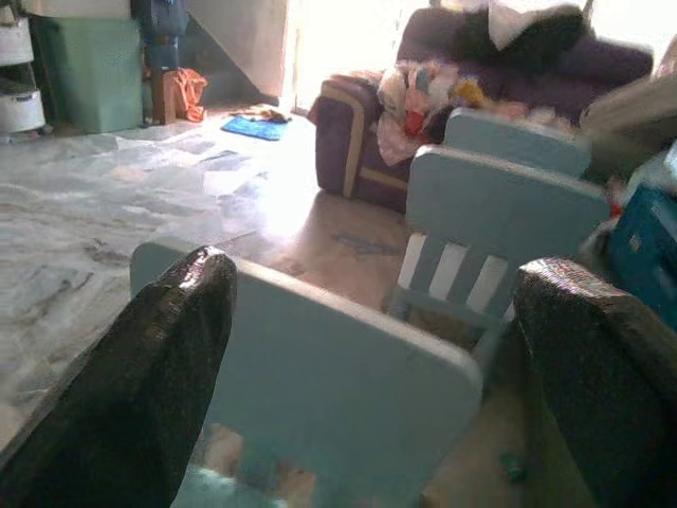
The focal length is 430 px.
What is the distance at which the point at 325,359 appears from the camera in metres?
0.417

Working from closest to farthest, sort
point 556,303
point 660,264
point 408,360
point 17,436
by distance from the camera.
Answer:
point 17,436
point 556,303
point 408,360
point 660,264

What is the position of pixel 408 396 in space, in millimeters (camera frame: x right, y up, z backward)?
(63, -137, -399)

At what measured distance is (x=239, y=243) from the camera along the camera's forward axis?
1.628m

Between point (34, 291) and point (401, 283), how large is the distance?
42.32 inches

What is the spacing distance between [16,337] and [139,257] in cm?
95.0

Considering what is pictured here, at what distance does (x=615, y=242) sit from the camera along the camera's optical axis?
38.67 inches

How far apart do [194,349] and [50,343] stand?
1.299 meters

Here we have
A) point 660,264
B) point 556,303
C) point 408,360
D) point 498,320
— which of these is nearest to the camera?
point 556,303

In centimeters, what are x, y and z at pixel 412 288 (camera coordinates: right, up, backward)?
(17.5, -9.8, -106.7)

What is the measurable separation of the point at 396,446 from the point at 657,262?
2.210 ft

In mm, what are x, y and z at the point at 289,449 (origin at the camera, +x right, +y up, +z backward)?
(-57, -220, -471)

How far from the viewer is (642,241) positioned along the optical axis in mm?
871

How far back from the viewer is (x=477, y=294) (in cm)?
103.2

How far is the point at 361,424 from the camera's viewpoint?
0.427m

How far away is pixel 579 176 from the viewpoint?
3.636 ft

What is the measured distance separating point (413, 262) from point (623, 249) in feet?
1.543

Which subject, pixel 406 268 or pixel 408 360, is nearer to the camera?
pixel 408 360

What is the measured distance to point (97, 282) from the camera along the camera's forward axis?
4.395 ft

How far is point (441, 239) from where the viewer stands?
96.2cm

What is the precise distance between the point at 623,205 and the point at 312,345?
1.200 metres

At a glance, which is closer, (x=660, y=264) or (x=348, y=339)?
(x=348, y=339)

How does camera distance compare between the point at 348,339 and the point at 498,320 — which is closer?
the point at 348,339
